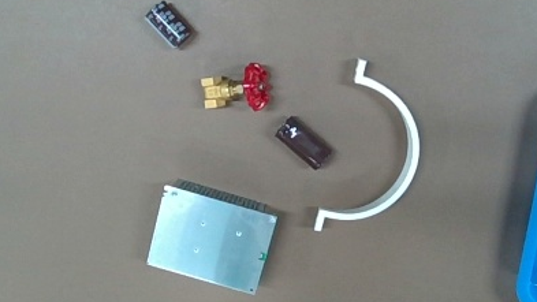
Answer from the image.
<question>For the red valve at (257,88) to reach the location of the grey metal box at (212,234), what distances along the camera's left/right, up/down and forward/back are needed?</question>
<answer>5.1 cm left; 16.1 cm down; 3.3 cm forward</answer>
<question>Does the grey metal box at (212,234) measure more than 6.3 cm in width? Reply YES or NO.</question>
<answer>YES</answer>
